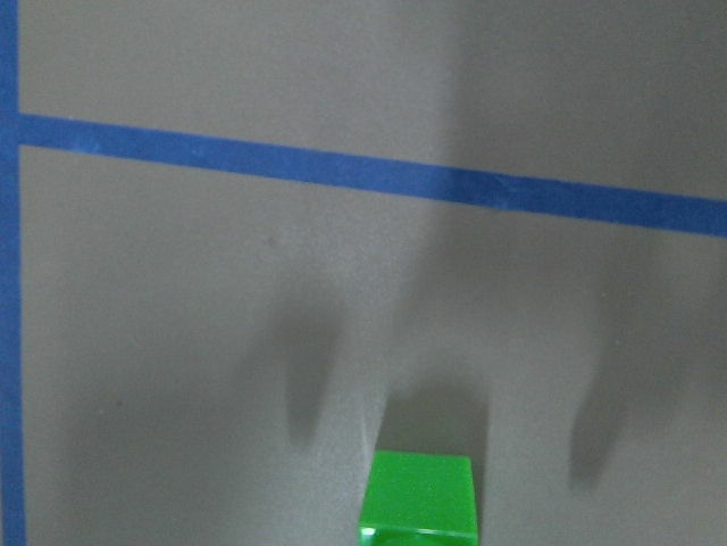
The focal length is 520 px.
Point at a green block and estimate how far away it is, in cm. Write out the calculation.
Location: (420, 495)
Edge pixels: (365, 498), (474, 498)
Span in pixels = 474 - 365 = 109 px
True span ≈ 3.3 cm
Distance from the camera = focal length * true span / span in pixels = 520 * 3.3 / 109 = 15.7 cm
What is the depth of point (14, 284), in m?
0.186
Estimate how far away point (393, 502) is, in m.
0.154
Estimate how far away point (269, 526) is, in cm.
19.0
